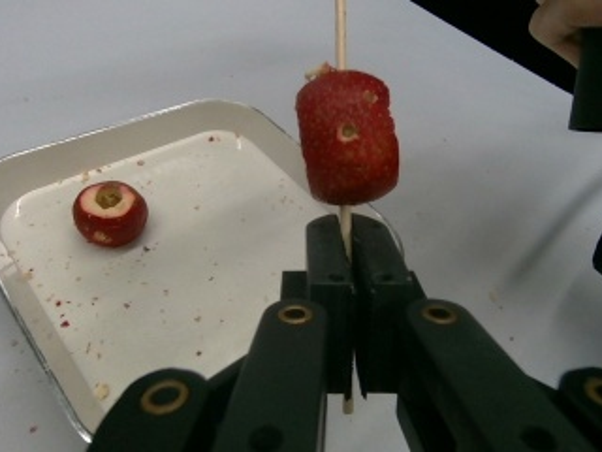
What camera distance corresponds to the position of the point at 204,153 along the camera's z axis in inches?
9.06

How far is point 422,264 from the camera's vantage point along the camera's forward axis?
215 mm

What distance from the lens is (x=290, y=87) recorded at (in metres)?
0.301

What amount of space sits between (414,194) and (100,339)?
0.609 ft

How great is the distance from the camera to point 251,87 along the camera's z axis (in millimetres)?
290

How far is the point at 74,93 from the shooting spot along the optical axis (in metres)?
0.246

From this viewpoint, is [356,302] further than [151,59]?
No

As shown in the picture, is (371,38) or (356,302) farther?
(371,38)

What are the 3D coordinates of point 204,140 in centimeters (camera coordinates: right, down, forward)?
(-5.6, -5.0, 23.7)

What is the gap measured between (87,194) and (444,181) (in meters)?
0.208

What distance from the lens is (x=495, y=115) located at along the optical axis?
1.114ft

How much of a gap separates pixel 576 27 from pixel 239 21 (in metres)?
0.283

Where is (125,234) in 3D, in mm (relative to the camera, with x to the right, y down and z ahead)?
(-75, 4, 173)

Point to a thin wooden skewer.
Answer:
[339,29]

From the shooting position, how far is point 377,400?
162 mm

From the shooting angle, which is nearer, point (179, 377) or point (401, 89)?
point (179, 377)

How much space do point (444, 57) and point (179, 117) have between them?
0.288 meters

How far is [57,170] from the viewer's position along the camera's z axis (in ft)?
0.638
